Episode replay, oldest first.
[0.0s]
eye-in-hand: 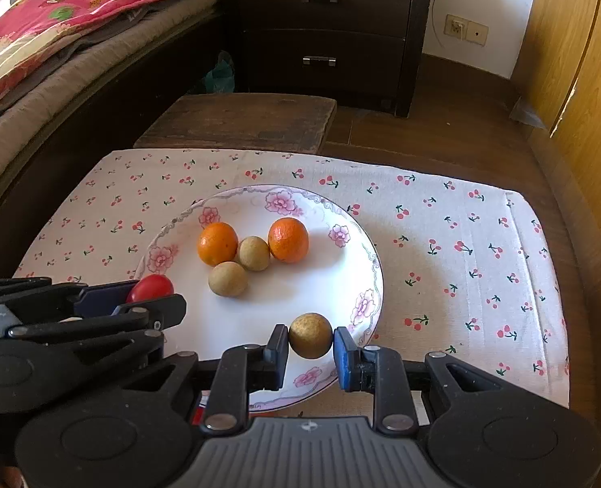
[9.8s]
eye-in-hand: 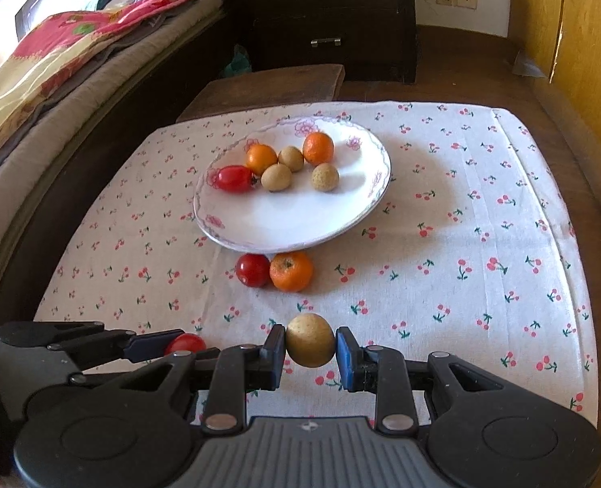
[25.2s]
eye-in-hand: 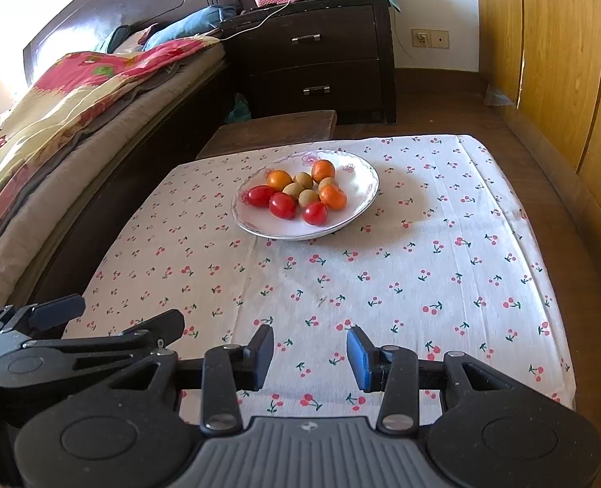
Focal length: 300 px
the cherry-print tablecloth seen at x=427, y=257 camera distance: 0.292 m
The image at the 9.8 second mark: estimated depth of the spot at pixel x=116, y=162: 0.451 m
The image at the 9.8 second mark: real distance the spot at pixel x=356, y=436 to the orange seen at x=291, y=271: 0.171 m
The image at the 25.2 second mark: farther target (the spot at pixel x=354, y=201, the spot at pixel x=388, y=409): the spot at pixel x=354, y=201
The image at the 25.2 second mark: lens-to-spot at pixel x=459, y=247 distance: 0.289 m
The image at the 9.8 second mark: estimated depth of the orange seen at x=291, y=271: 0.220 m
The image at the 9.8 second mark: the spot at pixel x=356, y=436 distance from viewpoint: 0.050 m
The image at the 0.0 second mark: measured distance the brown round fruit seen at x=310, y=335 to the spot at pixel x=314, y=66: 0.836 m
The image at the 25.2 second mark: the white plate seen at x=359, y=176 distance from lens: 0.385 m
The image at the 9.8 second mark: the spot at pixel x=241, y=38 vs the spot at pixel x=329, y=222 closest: the spot at pixel x=329, y=222
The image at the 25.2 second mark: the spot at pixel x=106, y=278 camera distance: 0.370 m
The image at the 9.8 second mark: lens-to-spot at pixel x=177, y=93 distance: 0.595 m
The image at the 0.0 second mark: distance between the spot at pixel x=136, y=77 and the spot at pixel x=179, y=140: 0.246 m
